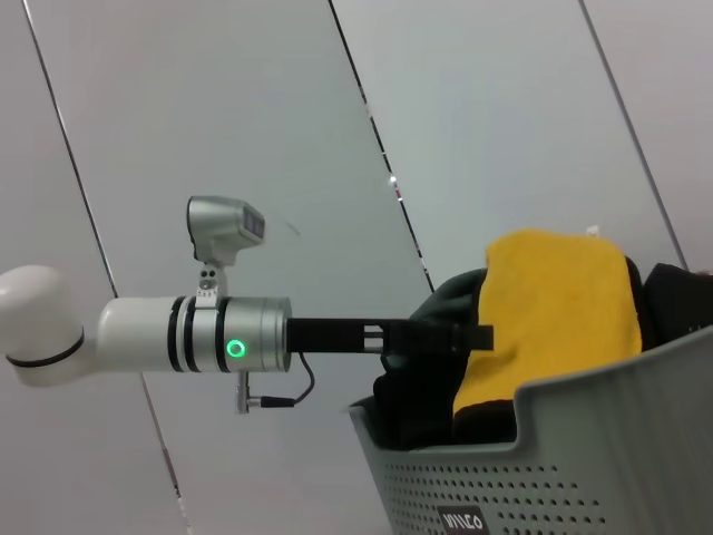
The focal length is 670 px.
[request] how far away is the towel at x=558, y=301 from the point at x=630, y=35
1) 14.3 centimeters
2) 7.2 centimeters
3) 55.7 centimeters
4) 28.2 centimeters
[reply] 4
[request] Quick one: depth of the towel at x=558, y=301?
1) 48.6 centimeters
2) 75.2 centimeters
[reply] 1
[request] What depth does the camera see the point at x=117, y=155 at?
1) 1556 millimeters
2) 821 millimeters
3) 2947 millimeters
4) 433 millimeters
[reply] 2
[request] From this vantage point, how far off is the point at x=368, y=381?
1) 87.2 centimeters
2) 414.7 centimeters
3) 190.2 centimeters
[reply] 1
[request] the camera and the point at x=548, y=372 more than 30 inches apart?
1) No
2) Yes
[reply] 1
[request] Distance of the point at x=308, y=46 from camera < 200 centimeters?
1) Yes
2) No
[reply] 1
